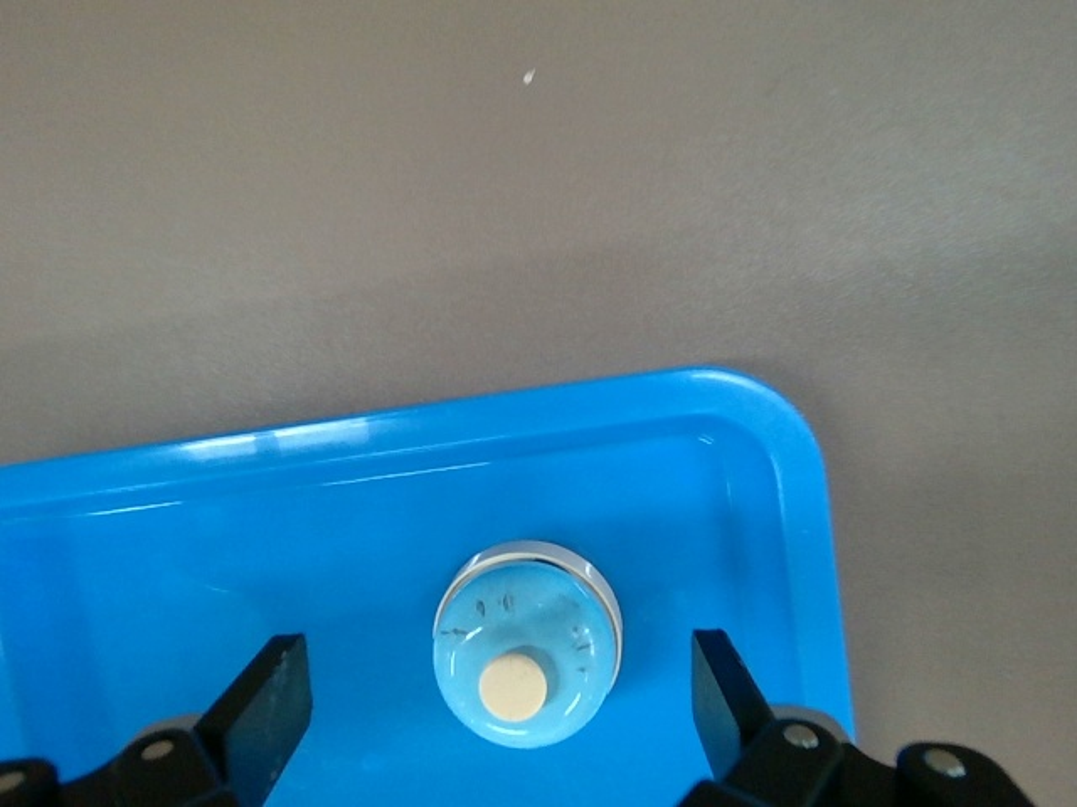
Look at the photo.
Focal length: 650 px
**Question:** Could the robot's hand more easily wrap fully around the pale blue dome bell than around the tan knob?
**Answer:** no

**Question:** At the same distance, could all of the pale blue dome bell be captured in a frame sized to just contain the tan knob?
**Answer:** no

